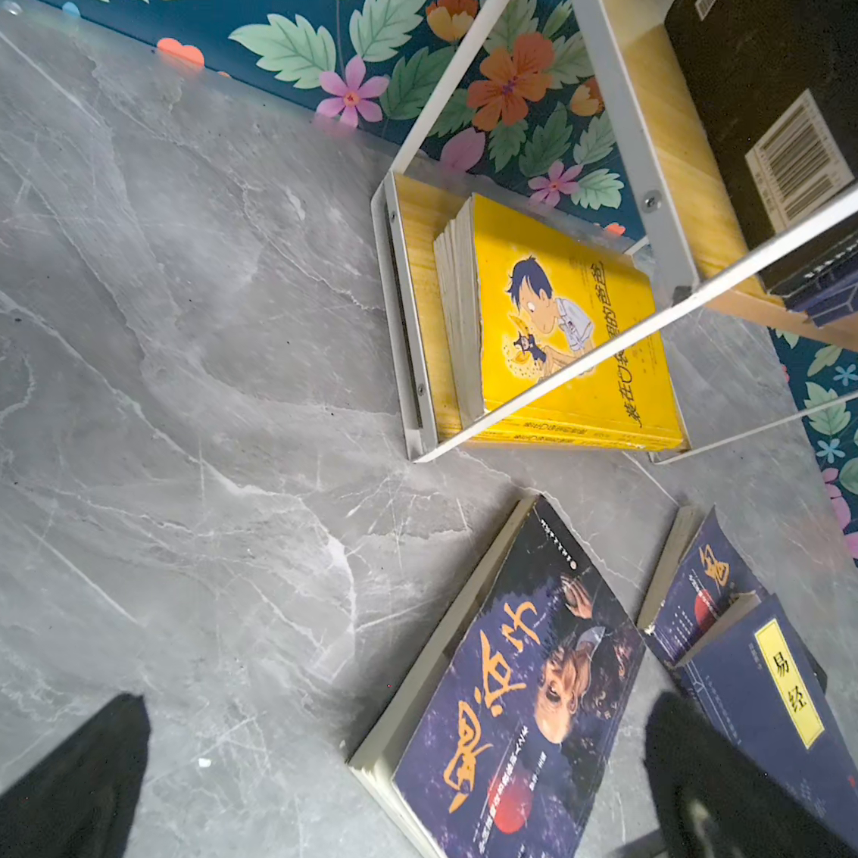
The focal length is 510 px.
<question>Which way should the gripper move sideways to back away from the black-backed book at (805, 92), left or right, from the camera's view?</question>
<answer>left</answer>
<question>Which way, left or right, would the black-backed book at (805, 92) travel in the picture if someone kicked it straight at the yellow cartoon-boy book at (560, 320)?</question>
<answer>left</answer>
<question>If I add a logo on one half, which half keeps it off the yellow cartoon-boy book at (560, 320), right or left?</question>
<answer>left</answer>
